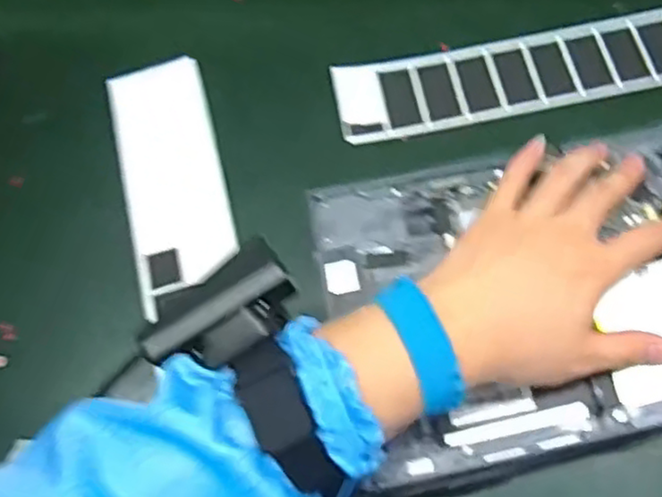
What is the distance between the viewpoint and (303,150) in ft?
1.48

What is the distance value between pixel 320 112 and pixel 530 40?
156 millimetres

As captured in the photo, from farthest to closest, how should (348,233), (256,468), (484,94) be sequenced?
(484,94) > (348,233) > (256,468)

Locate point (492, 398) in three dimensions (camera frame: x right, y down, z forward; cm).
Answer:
(8.5, 7.8, 34.9)

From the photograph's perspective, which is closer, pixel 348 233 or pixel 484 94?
pixel 348 233

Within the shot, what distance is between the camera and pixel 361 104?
0.46m

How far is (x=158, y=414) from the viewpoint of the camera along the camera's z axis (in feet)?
0.95

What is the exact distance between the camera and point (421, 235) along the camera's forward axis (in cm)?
39.0

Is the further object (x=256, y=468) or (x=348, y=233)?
(x=348, y=233)

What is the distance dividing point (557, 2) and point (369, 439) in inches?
13.66

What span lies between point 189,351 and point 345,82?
224 mm

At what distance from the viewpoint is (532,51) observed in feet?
1.50

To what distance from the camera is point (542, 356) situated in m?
0.32

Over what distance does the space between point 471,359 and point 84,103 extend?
0.33 meters

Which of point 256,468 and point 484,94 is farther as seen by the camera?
point 484,94

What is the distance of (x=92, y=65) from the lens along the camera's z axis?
499 millimetres

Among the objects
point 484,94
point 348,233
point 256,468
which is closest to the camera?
point 256,468

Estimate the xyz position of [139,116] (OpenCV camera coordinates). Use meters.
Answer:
(-0.122, -0.087, 0.476)

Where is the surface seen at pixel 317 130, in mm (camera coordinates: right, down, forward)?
(-6, -78, 455)

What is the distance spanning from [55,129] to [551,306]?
0.35 m

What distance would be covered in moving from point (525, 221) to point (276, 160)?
177mm

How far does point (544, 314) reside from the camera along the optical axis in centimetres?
31.5

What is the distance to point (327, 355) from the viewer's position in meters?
0.30
